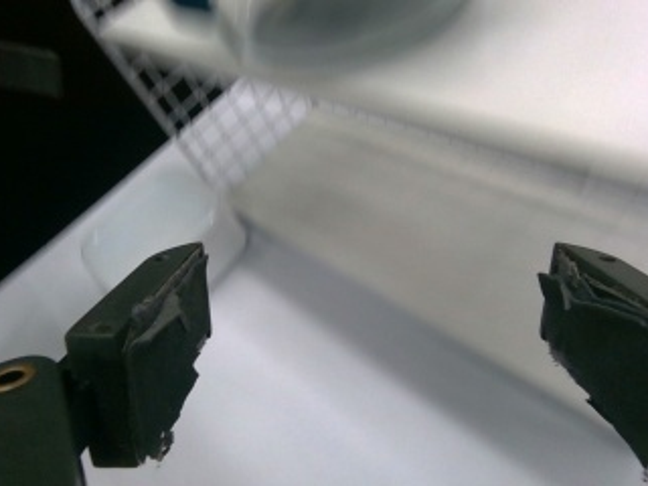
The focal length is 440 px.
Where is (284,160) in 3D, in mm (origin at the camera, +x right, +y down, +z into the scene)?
(-41, -86, 461)

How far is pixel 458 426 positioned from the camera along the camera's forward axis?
0.27 meters

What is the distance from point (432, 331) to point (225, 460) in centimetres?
17.2

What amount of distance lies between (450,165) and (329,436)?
242 mm

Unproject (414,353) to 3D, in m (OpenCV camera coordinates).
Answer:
(0.064, 0.078, 0.310)

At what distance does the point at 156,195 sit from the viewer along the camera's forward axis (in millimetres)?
414

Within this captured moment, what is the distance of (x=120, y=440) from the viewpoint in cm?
6.8

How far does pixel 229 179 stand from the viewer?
49.2 cm

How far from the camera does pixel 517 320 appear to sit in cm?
28.5

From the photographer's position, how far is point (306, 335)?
0.35m

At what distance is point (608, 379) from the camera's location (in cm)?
7.2

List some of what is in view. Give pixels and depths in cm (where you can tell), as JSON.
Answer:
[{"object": "basket mesh", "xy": [221, 122]}, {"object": "low white rectangular box", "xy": [152, 229], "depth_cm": 38.6}]

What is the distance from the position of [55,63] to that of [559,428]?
36.6 cm

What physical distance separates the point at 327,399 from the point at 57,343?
0.28 m

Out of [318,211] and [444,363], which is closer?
[444,363]

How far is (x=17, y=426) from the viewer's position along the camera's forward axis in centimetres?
5.5

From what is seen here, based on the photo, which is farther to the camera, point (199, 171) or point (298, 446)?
point (199, 171)
